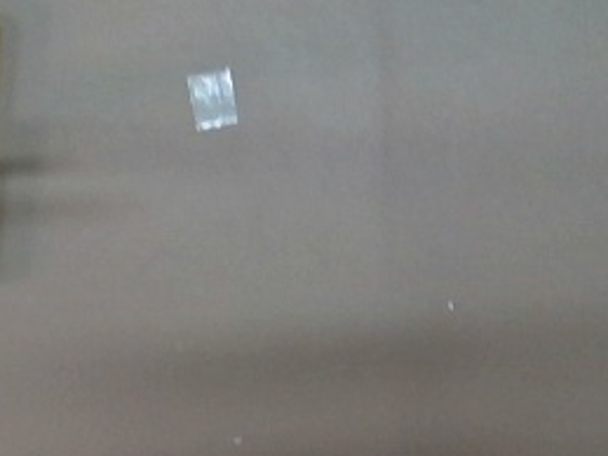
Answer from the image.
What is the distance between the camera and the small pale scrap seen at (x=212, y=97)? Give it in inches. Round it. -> It's 20 in away.
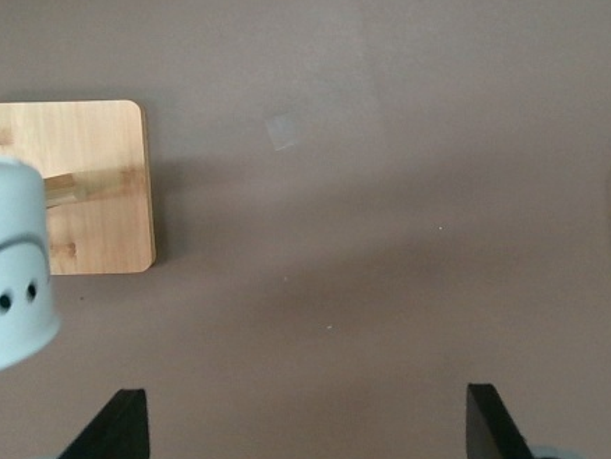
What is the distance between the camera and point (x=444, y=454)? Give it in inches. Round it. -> It's 22 in away.
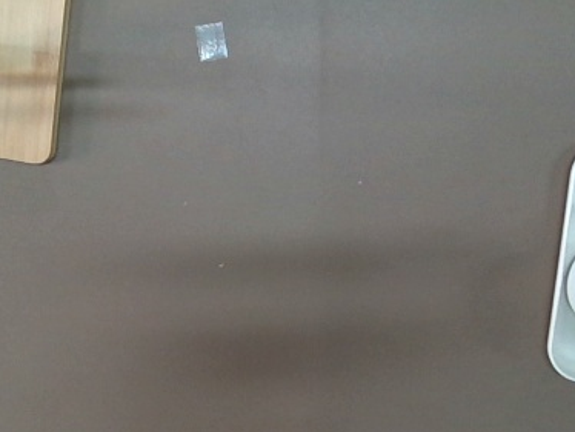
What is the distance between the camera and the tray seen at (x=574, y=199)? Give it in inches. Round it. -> It's 21 in away.
